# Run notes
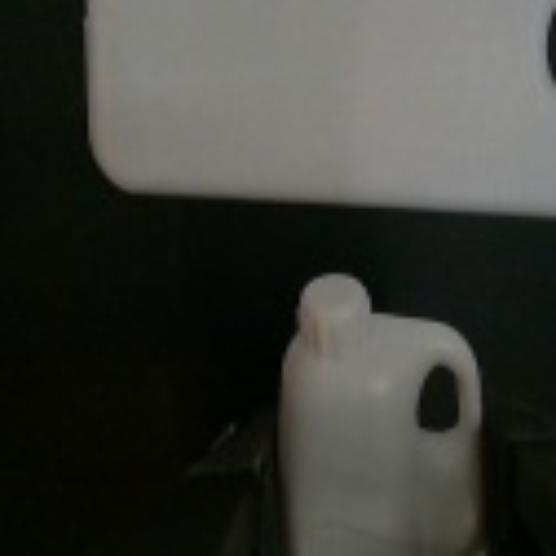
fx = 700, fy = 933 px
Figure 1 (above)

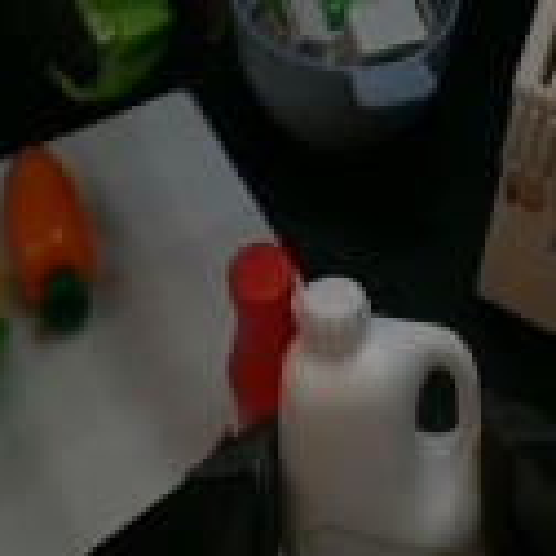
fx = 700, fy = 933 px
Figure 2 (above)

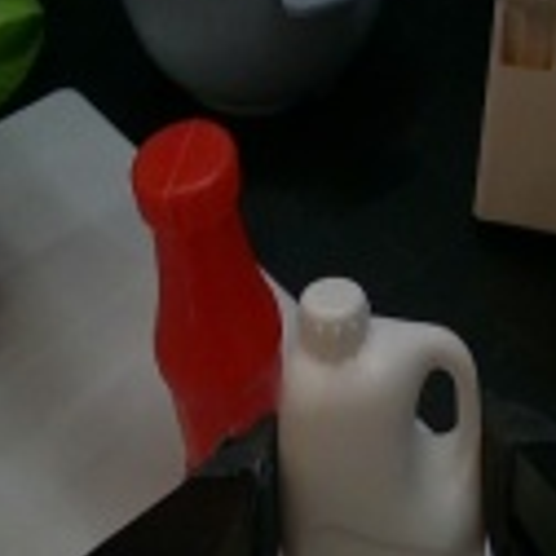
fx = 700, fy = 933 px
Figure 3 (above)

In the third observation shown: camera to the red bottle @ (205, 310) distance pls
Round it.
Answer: 14 cm
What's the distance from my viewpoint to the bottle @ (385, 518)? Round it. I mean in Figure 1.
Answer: 12 cm
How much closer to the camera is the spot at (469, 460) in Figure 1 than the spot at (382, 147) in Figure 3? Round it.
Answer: 16 cm
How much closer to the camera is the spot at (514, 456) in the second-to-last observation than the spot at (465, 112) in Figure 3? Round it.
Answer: 18 cm
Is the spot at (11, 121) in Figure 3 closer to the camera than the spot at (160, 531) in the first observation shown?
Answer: No
